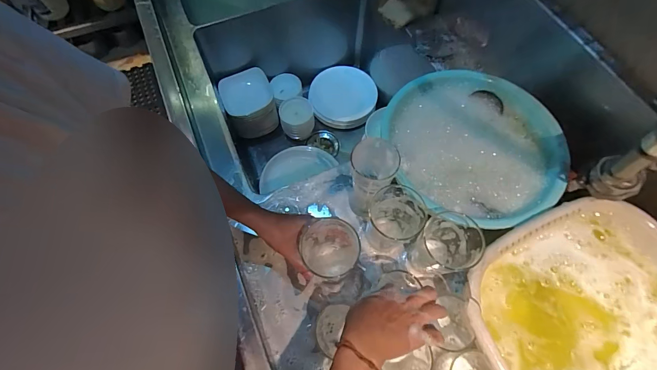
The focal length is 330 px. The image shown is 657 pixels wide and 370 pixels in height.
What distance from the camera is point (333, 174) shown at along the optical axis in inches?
26.61

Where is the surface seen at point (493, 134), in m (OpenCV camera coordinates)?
(0.311, -0.095, 0.617)

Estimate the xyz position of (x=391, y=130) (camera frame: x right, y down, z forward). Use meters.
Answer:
(0.121, -0.104, 0.630)

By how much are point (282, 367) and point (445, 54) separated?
764 millimetres

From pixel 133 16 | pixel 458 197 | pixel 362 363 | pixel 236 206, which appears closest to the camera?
pixel 362 363

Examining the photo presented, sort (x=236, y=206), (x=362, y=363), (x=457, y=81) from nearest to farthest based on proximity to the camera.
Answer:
1. (x=362, y=363)
2. (x=236, y=206)
3. (x=457, y=81)

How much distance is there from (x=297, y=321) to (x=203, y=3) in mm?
1122

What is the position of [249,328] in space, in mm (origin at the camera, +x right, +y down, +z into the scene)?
(-124, 223, 510)

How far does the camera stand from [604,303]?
0.481 m

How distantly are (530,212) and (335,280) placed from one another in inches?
13.49

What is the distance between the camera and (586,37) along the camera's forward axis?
556mm

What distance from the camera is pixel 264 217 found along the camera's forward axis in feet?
1.669

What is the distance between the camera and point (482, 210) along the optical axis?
55.1cm

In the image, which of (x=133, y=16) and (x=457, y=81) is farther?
(x=133, y=16)

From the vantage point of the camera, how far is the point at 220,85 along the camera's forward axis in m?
0.998

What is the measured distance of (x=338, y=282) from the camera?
58.7 centimetres

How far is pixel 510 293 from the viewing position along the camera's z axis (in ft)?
1.640

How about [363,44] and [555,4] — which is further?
[363,44]

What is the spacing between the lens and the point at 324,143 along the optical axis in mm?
1139

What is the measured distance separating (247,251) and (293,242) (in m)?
0.141

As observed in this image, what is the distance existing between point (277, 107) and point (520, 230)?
2.610 feet

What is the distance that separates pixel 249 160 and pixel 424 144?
67.6 cm

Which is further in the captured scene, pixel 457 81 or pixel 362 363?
pixel 457 81
